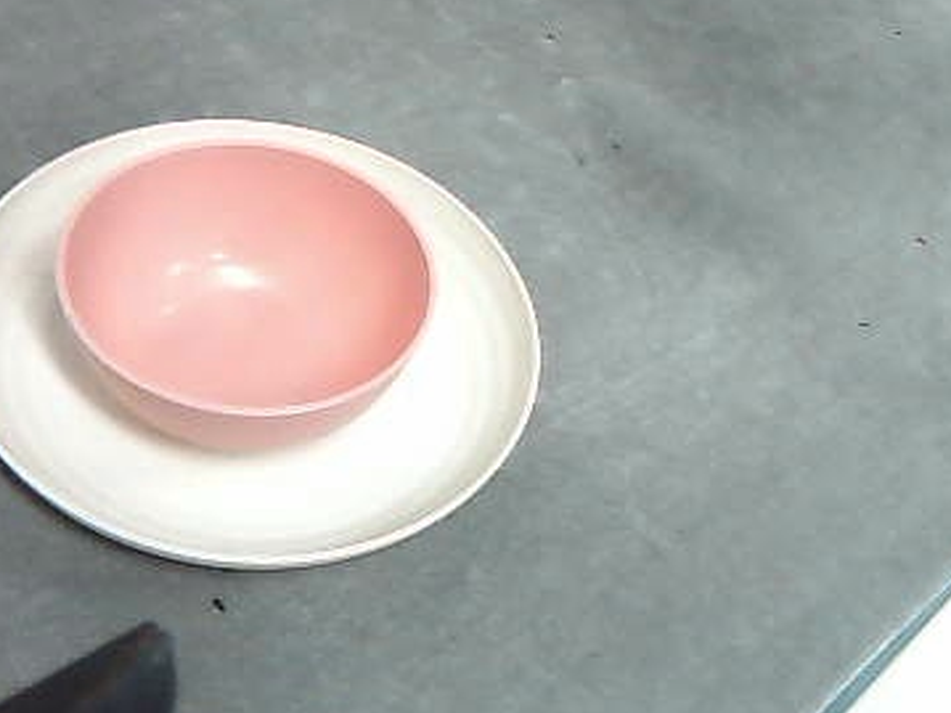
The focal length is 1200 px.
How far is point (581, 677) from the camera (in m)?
0.41
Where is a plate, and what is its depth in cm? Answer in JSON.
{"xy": [343, 494], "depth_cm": 42.3}
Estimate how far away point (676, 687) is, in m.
0.42
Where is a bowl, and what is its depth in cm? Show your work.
Position in the image: (242, 282)
Edges: (124, 168), (362, 406)
Size in pixels = sqrt((362 - 124)**2 + (406 - 168)**2) = 337 px
True size ~ 12.4 cm
Depth = focal length * true size / size in pixels = 1200 * 12.4 / 337 = 44.2 cm
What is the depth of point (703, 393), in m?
0.51
